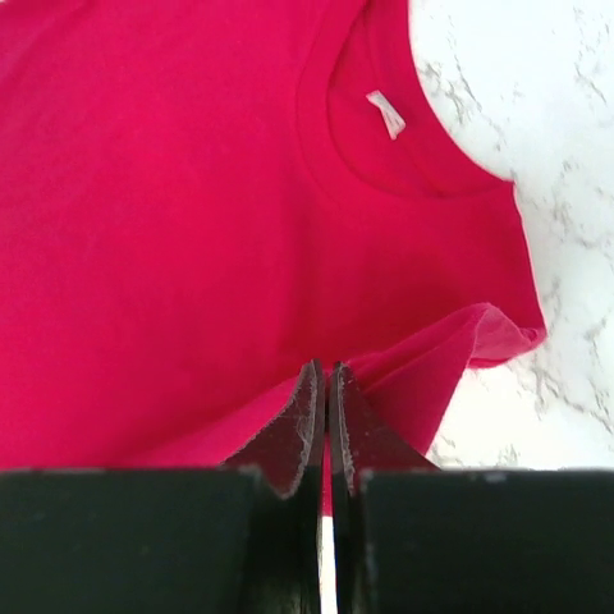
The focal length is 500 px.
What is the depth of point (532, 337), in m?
0.285
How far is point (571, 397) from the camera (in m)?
0.290
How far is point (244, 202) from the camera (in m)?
0.325
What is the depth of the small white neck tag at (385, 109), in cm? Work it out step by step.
Actual size ≈ 3.0 cm
Edges: (375, 91), (399, 132)
Size in the image = √((399 − 375)² + (132 − 91)²) = 48 px
Depth = focal length × actual size ÷ size in the image = 500 × 3.0 ÷ 48 = 31.2 cm
